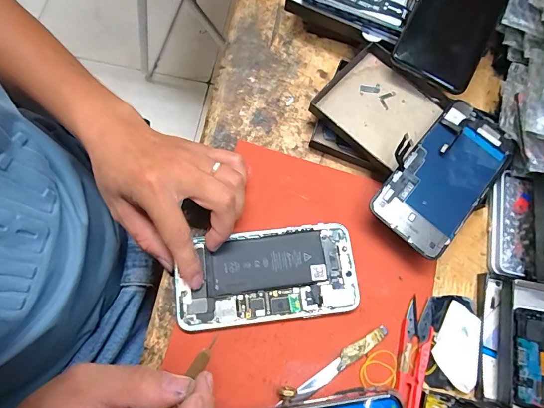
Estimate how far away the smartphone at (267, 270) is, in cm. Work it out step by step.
Edges: (175, 287), (354, 266)
True size parallel to the image plane ≈ 15.1 cm
Size in the image = √((354 - 175)² + (287 - 266)²) = 180 px
Focal length ≈ 360 px
Depth = focal length · true size / size in the image = 360 · 15.1 / 180 = 30.2 cm
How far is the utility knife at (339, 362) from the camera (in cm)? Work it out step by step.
Edges: (298, 395), (385, 327)
True size parallel to the image plane ≈ 8.9 cm
Size in the image = √((385 - 298)² + (395 - 327)²) = 110 px
Depth = focal length · true size / size in the image = 360 · 8.9 / 110 = 29.1 cm
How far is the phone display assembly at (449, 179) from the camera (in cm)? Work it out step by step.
Edges: (483, 115), (396, 234)
True size parallel to the image plane ≈ 12.8 cm
Size in the image = √((483 - 396)² + (234 - 115)²) = 147 px
Depth = focal length · true size / size in the image = 360 · 12.8 / 147 = 31.3 cm
